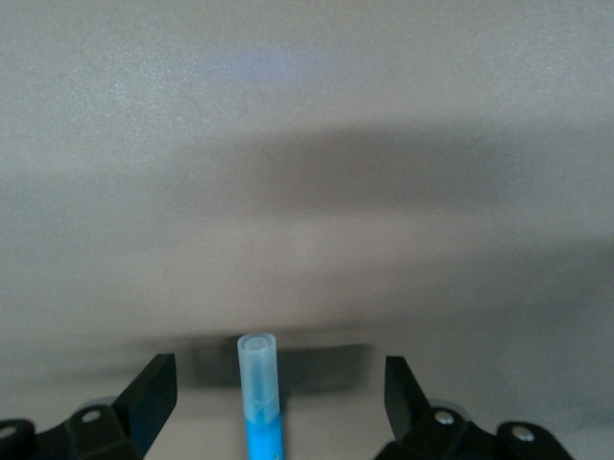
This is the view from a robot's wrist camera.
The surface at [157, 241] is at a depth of 0.145m.
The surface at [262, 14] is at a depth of 0.125m.
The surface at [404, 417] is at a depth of 0.120m.
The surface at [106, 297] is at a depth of 0.151m.
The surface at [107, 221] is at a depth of 0.143m.
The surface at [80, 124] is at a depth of 0.134m.
